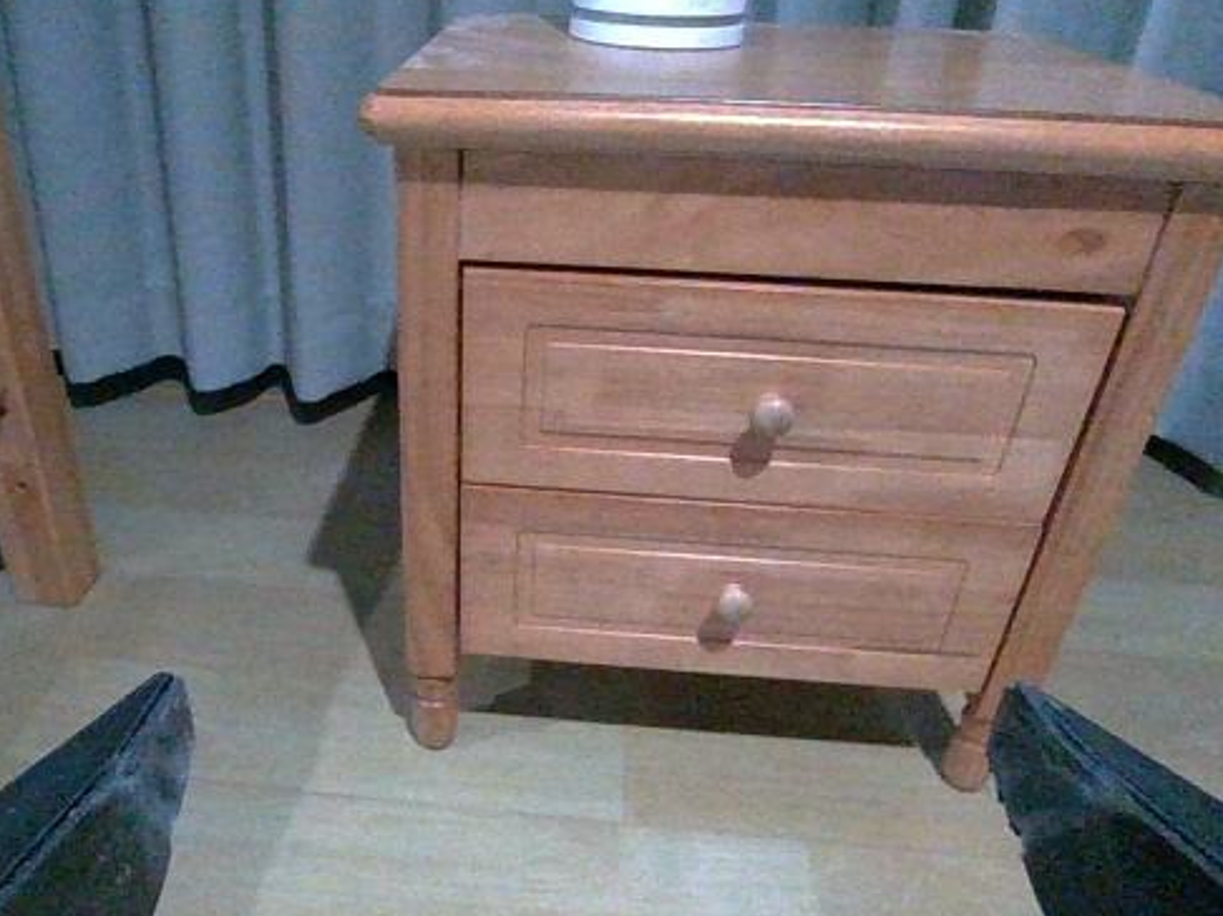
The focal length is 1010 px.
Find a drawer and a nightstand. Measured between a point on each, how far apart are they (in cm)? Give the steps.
Drawer: pixel (914, 403), depth ≈ 56.5 cm
Nightstand: pixel (796, 328), depth ≈ 54.8 cm
Difference across the image ≈ 8.2 cm
Depth difference = 56.5 − 54.8 = 1.7 cm
Total distance = √(difference across the image² + depth difference²) = √(8.2² + 1.7²) = 8.4 cm
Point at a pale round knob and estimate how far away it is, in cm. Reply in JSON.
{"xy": [776, 416], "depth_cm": 57.2}
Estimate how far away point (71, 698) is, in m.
0.809
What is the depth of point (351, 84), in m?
0.970
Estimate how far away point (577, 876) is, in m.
0.682
